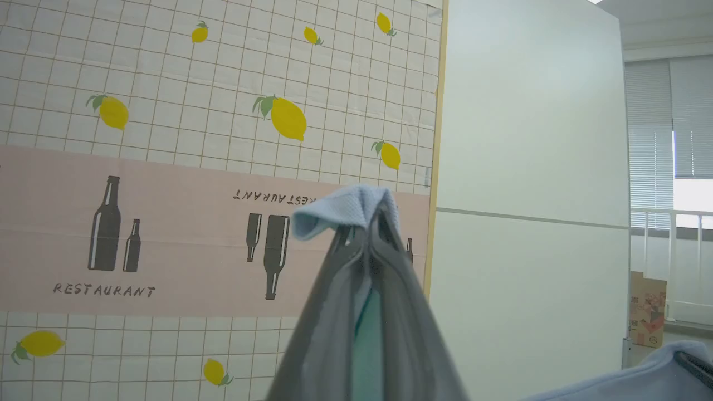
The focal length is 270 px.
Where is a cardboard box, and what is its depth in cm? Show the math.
Pixel: (647, 307)
Edges: (644, 345), (648, 278)
Size in pixels = sqrt((648 - 644)**2 + (345 - 278)**2) = 67 px
Actual size ~ 50.2 cm
Depth = focal length * actual size / size in pixels = 270 * 50.2 / 67 = 202.3 cm
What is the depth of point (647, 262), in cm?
242.0
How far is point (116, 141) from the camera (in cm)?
52.7
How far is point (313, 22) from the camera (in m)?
0.67
